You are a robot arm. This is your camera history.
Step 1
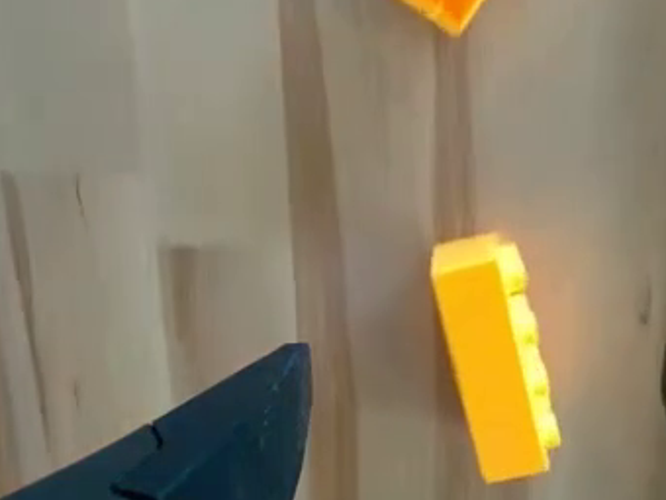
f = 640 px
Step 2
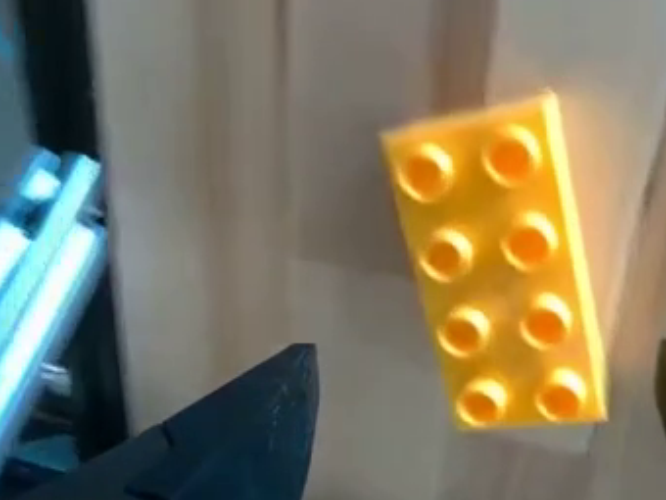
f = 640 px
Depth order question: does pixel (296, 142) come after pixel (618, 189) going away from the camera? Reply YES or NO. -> YES.
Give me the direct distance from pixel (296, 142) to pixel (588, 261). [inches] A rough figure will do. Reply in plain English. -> The estimated distance from pixel (588, 261) to pixel (296, 142) is 3 inches.
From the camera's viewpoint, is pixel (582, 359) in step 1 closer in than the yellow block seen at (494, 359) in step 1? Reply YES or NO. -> NO.
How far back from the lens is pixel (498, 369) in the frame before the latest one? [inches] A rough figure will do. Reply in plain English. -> The distance from the camera to pixel (498, 369) in the frame before the latest one is 6 inches.
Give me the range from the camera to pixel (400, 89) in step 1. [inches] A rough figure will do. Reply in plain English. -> Pixel (400, 89) in step 1 appears at a camera distance of 7 inches.
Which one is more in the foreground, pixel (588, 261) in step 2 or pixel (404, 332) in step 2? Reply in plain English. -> Looking at pixel (588, 261) in step 2 and pixel (404, 332) in step 2, what sits nearer the lens is pixel (588, 261) in step 2.
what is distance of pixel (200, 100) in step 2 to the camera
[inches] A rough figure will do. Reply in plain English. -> The z-distance from the camera to pixel (200, 100) in step 2 is 6 inches.
